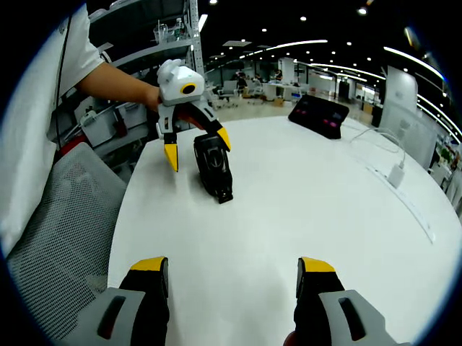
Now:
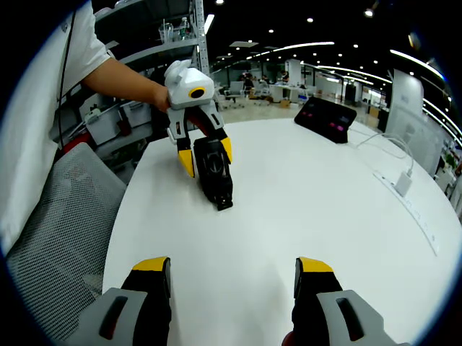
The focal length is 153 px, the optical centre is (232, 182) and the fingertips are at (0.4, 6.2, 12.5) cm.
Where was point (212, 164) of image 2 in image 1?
[213, 159]
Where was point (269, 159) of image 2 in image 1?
[265, 155]
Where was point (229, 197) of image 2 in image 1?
[229, 191]
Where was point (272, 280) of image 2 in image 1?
[271, 278]
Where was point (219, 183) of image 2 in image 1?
[219, 177]
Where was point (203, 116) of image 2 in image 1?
[196, 111]
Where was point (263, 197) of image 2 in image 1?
[261, 192]
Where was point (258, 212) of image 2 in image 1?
[256, 205]
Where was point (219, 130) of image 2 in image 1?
[214, 122]
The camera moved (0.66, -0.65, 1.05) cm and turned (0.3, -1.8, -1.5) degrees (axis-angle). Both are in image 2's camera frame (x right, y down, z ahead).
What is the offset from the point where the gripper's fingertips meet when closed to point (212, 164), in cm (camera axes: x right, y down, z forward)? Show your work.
In image 1: (213, 159)
Lens distortion: small
Without the rotation = (213, 159) rotated by (-0.3, 1.8, 1.5) degrees = (218, 159)
Shift in x = 218 - 212 = 6 px, too small to triangulate
Depth: about 21.7 cm
Right of the camera = (x - centre x) * depth / focal length = (212 - 232) * 21.7 / 153 = -2.8 cm
Down from the camera = (y - centre y) * depth / focal length = (164 - 182) * 21.7 / 153 = -2.6 cm
Offset = (right, down, depth) - fingertips = (-2.8, -2.6, 21.7) - (0.4, 6.2, 12.5) = (-3.2, -8.8, 9.2) cm
Would the fingertips close on that exact spot? no
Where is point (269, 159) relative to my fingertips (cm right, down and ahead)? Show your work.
In image 1: (265, 155)
Lens distortion: small
Without the rotation = (265, 155) rotated by (-0.3, 1.8, 1.5) degrees = (271, 157)
Shift in x = 271 - 269 = 2 px, too small to triangulate
Depth: about 33.7 cm
Right of the camera: about 8.3 cm
Down from the camera: about -5.3 cm
Offset = (right, down, depth) - fingertips = (8.3, -5.3, 33.7) - (0.4, 6.2, 12.5) = (7.9, -11.5, 21.2) cm
Would the fingertips close on that exact spot? no
